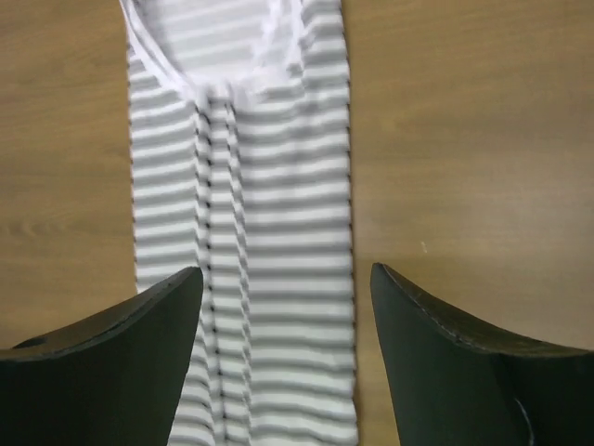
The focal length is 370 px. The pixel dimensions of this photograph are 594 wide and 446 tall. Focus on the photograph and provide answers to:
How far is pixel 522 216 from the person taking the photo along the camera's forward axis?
241 millimetres

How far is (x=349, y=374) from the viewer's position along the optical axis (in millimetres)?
279

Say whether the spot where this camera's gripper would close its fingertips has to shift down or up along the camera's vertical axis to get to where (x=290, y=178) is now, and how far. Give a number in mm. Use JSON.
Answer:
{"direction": "up", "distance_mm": 56}

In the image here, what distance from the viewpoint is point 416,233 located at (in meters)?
0.263

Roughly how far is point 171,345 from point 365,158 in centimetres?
20.4

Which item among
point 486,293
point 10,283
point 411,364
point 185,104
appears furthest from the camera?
point 10,283

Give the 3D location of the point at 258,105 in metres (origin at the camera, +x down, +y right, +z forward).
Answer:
(-0.098, -0.033, 0.299)

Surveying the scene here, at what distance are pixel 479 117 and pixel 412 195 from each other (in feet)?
0.224

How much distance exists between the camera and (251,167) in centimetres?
30.2

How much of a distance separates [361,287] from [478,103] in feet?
0.502

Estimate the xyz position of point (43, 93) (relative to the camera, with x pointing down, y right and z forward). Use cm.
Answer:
(-14.0, -27.1, 38.5)

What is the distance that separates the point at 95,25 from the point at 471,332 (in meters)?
0.431

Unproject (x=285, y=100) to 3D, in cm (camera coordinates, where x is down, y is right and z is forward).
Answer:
(-9.8, -1.1, 28.9)

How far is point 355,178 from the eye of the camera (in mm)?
277

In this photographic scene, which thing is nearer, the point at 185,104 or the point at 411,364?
the point at 411,364

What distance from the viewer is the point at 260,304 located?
0.302 metres

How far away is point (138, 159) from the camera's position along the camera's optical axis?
1.116 ft

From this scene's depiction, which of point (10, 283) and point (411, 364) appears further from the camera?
point (10, 283)

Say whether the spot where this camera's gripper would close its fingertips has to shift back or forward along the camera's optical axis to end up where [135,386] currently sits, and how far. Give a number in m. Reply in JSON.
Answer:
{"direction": "back", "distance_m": 0.060}

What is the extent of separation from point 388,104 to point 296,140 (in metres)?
0.073

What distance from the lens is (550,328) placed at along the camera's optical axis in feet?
0.775

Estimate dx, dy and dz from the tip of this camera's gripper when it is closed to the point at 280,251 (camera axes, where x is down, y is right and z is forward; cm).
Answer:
(0.1, -0.9, 14.6)

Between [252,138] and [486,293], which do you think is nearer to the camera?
[486,293]

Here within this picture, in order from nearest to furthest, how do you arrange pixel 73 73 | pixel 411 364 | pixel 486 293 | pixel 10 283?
pixel 411 364 < pixel 486 293 < pixel 73 73 < pixel 10 283

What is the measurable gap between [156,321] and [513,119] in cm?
25.0

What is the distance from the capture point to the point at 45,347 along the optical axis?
0.228ft

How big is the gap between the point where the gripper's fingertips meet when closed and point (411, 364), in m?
0.064
